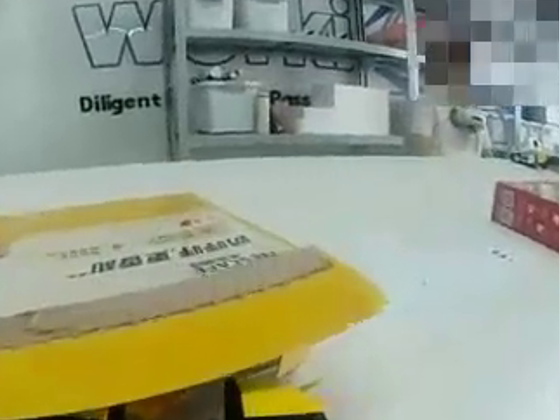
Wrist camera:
- What is the depth value of the spot at pixel (348, 282)?
- about 14.1 centimetres
- Which of the two, the spot at pixel (257, 294) or the spot at pixel (33, 394), is further from the camera?
- the spot at pixel (257, 294)
- If you measured straight from the spot at pixel (257, 294) to the spot at pixel (466, 285) with a ruler, what would you get?
- about 20.7 centimetres
